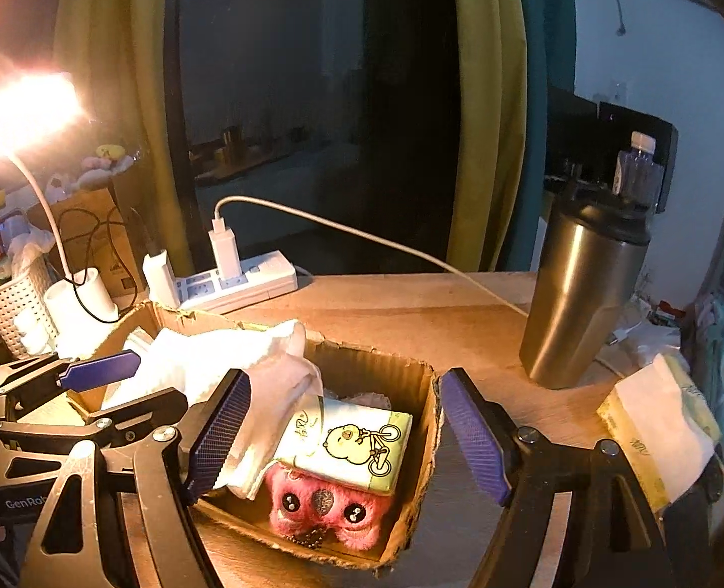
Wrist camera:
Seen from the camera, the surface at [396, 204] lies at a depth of 81 centimeters.
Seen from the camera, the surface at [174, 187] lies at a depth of 41 centimeters.
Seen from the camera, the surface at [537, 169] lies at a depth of 74 centimeters.
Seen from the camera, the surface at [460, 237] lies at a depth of 81 centimeters.
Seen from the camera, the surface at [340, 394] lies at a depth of 22 centimeters.
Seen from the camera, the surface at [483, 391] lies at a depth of 25 centimeters.
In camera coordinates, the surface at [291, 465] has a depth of 14 centimeters.
